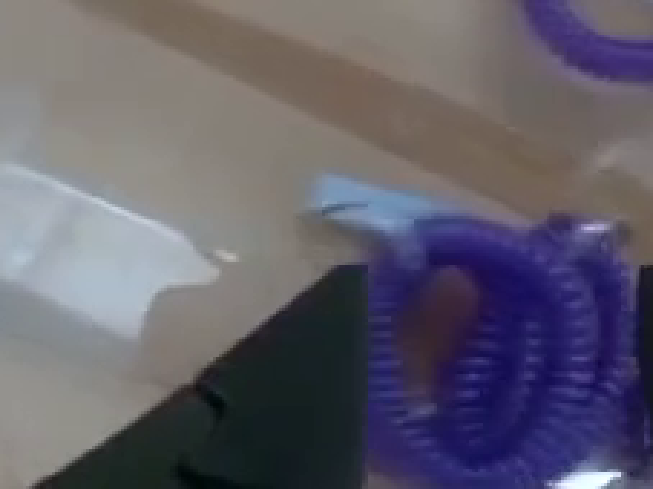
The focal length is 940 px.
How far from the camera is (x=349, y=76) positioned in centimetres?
21.6

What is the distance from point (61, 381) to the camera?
216mm

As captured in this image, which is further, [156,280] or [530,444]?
[156,280]

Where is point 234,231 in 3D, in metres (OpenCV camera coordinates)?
(-0.020, -0.003, 0.215)

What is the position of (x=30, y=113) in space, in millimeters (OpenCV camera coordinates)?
(-67, -30, 218)

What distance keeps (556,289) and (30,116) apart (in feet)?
0.41

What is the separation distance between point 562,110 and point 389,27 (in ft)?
0.15

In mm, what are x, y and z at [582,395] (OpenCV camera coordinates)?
(53, 31, 192)

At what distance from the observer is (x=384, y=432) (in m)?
0.19

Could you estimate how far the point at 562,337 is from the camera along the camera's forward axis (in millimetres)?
193

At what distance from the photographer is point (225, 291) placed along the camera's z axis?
0.21 m

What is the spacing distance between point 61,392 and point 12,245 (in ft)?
0.11

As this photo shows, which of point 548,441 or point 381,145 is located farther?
point 381,145

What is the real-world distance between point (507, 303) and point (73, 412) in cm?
9.8

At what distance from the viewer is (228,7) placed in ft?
0.71

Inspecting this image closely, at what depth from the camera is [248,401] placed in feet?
0.24

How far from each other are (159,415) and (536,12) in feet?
0.55

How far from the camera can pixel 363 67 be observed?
0.22m

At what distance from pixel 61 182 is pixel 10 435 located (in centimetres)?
5.6

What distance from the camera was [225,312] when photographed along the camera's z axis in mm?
215

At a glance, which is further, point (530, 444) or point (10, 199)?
point (10, 199)
